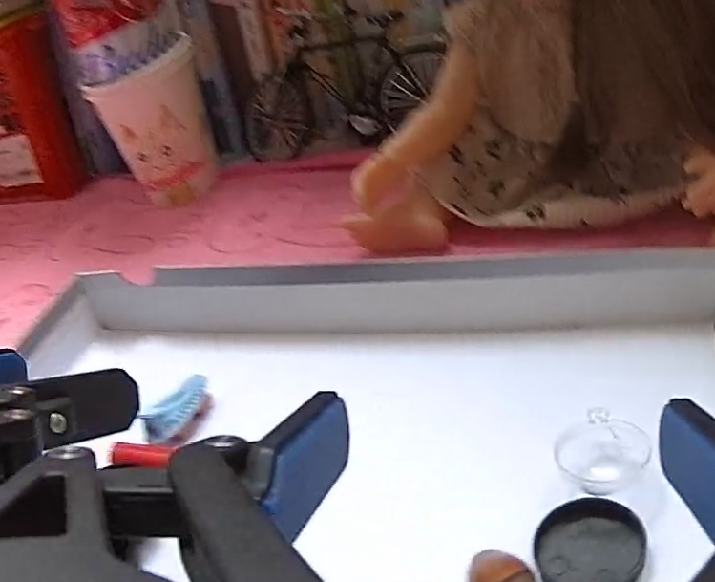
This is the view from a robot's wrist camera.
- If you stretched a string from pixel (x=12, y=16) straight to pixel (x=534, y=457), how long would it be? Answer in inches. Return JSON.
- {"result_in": 18.5}
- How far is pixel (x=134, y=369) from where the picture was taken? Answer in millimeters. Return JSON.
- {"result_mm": 320}
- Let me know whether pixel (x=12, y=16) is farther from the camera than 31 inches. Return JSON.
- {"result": false}
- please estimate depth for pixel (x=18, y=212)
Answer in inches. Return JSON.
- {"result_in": 21.2}
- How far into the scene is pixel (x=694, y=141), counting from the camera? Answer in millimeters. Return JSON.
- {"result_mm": 270}
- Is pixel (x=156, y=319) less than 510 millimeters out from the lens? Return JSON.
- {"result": true}
